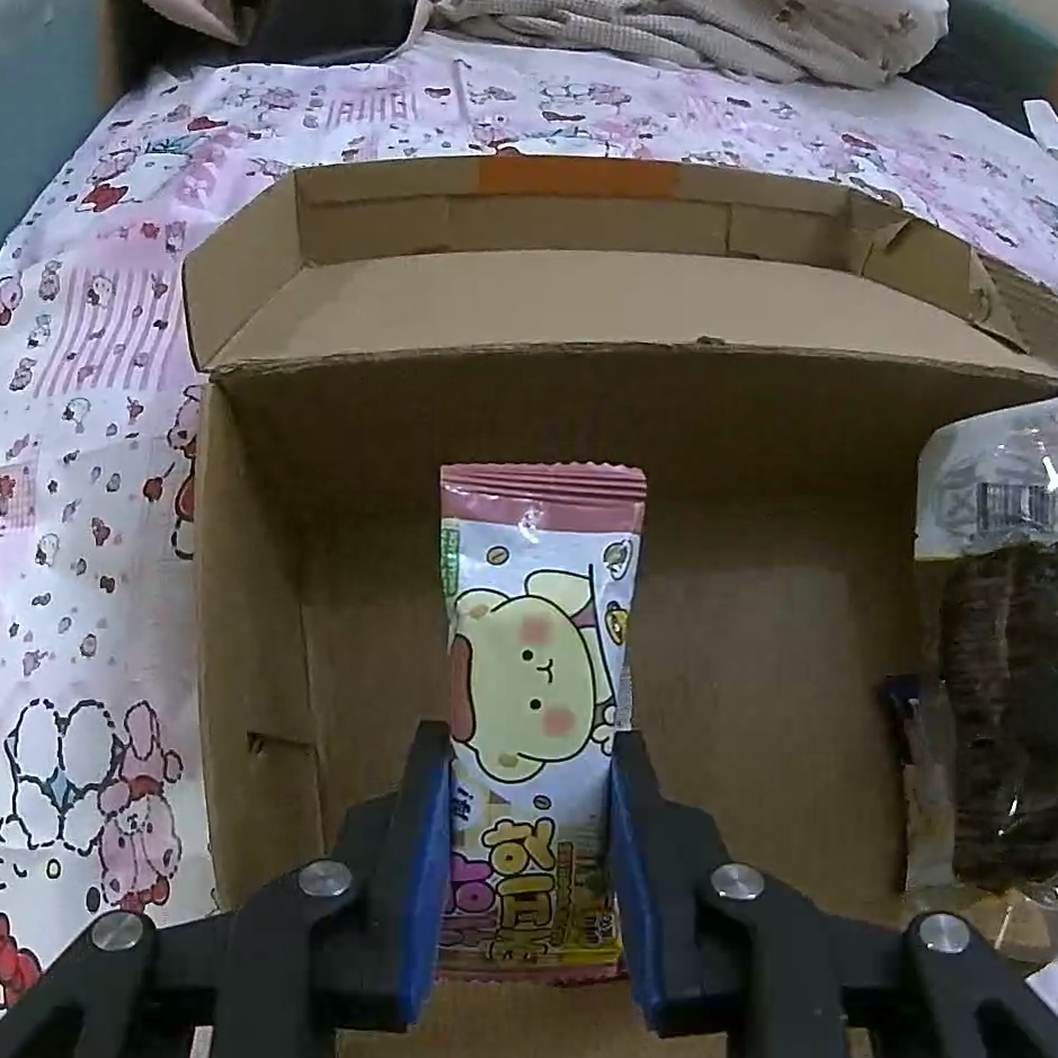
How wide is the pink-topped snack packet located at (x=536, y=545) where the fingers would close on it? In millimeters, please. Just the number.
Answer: 29
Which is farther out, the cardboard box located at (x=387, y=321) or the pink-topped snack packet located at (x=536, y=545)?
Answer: cardboard box
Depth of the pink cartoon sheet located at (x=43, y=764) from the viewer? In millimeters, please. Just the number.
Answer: 221
